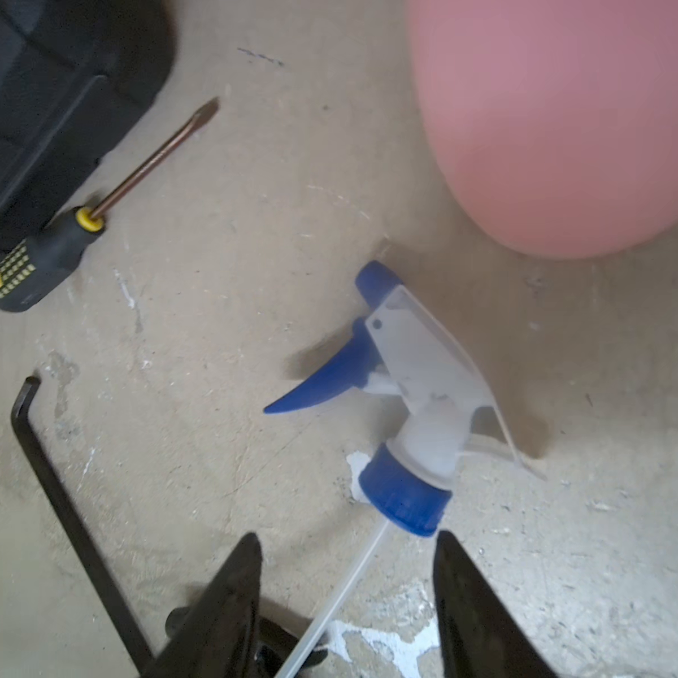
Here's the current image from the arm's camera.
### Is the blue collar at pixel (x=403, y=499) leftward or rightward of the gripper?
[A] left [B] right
[B]

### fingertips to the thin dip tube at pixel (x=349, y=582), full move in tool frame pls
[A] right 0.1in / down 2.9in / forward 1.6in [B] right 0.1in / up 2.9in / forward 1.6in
[A]

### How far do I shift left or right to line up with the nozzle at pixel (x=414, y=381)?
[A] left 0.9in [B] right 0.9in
[B]

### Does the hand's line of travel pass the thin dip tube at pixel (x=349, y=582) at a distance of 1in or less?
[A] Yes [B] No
[B]

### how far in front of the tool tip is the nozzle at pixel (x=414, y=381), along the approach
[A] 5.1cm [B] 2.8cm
[A]

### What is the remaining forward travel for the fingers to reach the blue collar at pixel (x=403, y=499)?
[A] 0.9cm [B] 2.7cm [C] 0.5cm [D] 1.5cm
[B]

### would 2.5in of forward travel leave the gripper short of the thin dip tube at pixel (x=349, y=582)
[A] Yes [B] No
[B]

